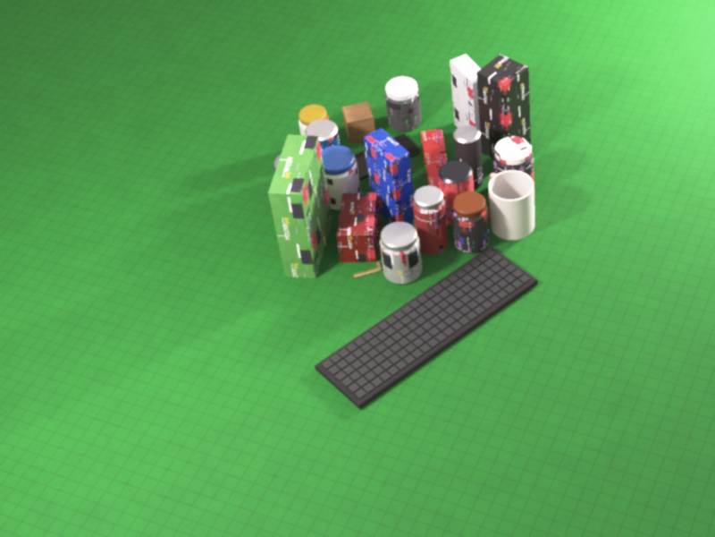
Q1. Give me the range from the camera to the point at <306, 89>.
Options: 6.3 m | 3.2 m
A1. 3.2 m

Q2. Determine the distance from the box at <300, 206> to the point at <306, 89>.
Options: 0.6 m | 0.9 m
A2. 0.6 m

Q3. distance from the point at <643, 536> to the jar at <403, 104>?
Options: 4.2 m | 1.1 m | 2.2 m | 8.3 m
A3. 1.1 m

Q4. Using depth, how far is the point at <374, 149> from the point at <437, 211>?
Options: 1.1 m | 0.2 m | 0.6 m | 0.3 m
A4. 0.2 m

